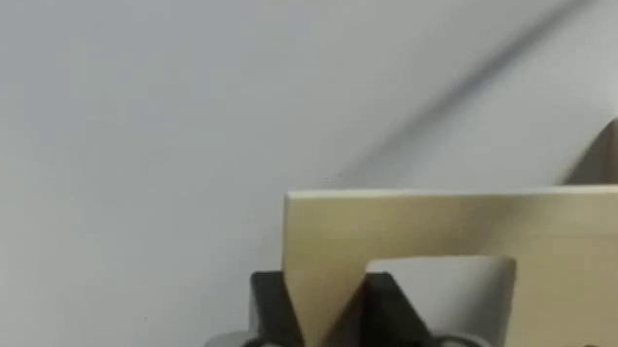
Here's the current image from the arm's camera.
nearer to lens (the surface at (492, 219) / the surface at (487, 156)): The surface at (492, 219).
the surface at (456, 241) camera distance: 16.3 centimeters.
the surface at (431, 202) camera distance: 15.9 centimeters.
closest between the surface at (526, 328) and the surface at (393, 270): The surface at (526, 328).
line length the surface at (456, 241) to the surface at (393, 270): 15.5 centimeters.
range to the surface at (533, 142): 30.5 centimeters.
d(the surface at (526, 328), the surface at (431, 202)): 3.9 centimeters.
